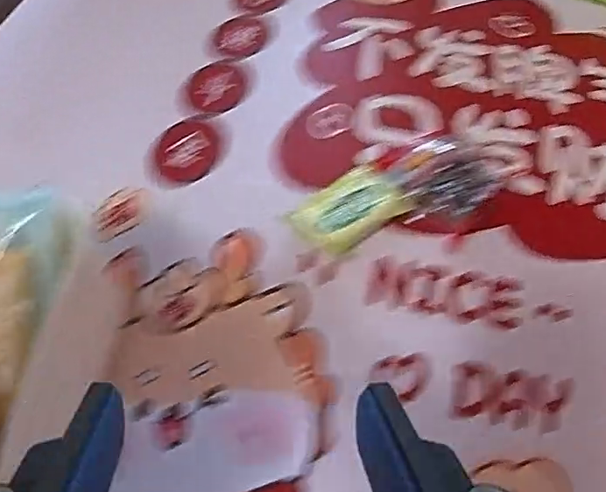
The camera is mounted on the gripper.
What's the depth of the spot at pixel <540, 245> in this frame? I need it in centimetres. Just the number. 33.0
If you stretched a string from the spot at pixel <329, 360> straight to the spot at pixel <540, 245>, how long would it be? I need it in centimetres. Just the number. 15.9
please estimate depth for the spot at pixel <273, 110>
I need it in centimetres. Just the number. 40.1
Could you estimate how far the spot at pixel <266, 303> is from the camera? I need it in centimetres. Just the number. 32.1
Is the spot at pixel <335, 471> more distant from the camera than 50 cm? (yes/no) No.
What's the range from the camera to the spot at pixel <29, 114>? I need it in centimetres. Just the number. 42.7
